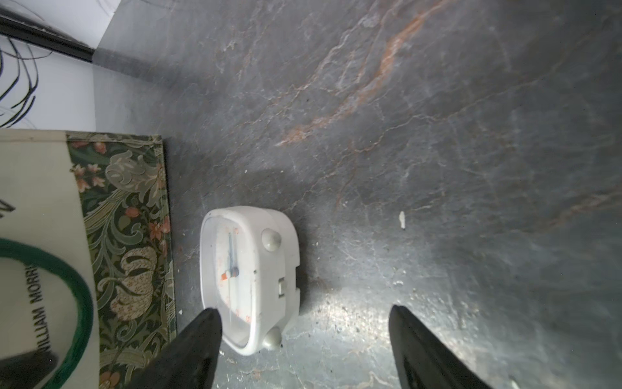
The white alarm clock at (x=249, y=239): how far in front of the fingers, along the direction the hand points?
I'd say 4.4 cm.
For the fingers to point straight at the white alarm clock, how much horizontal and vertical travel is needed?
3.4 cm to the left and 0.5 cm up to line up with the white alarm clock.
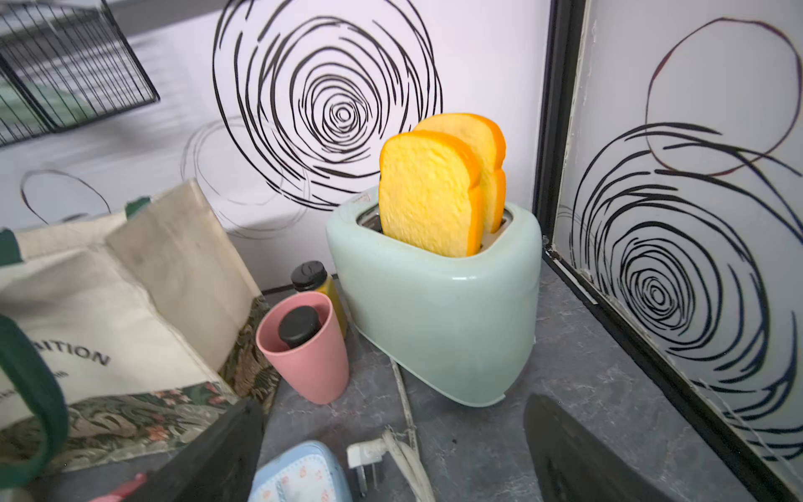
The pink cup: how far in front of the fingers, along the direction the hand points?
I'd say 13.3 cm.
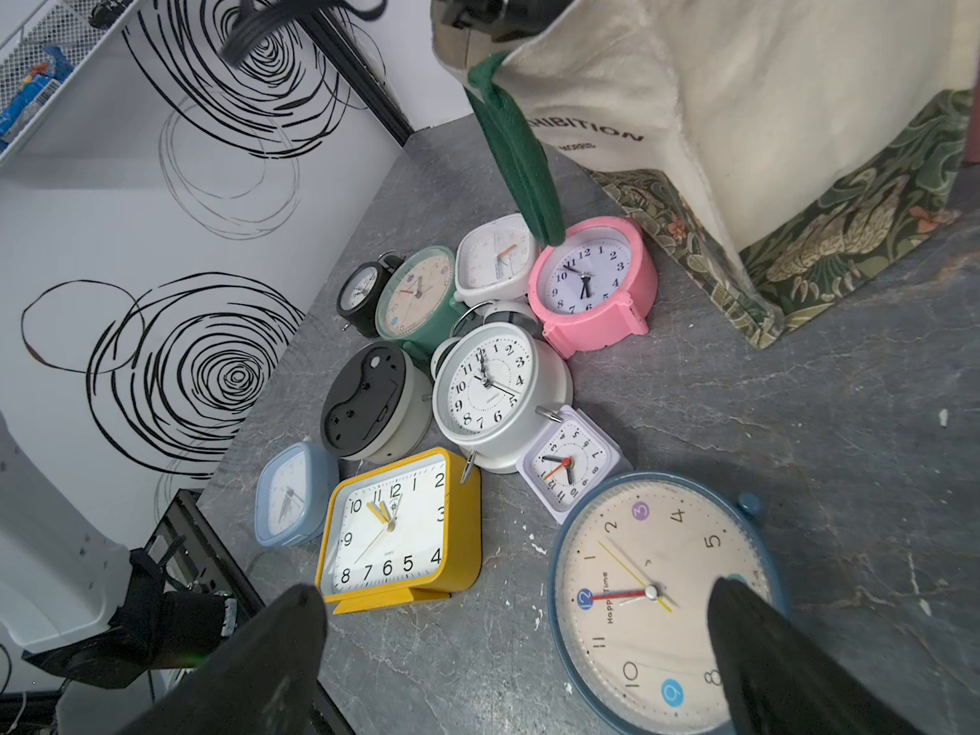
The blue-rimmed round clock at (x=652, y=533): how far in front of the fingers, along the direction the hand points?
I'd say 11.1 cm.
